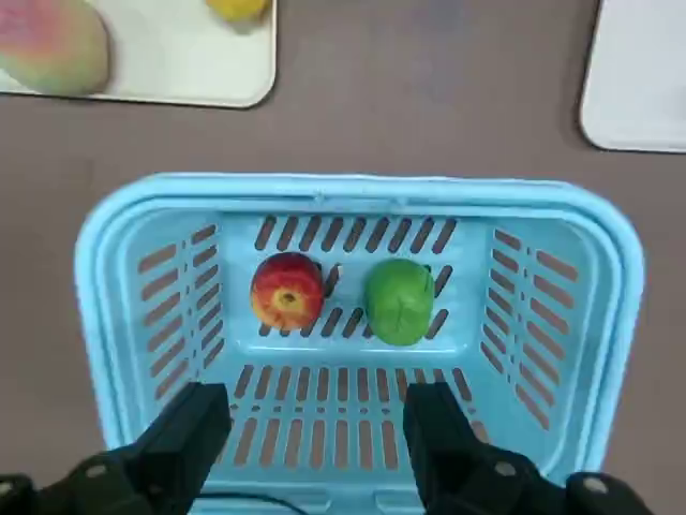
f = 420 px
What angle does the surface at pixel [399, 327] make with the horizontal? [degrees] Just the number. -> 13
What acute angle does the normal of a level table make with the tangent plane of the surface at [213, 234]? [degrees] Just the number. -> 7
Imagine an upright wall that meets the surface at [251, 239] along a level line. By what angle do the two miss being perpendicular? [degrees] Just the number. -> 2
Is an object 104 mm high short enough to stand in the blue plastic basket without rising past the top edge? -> yes
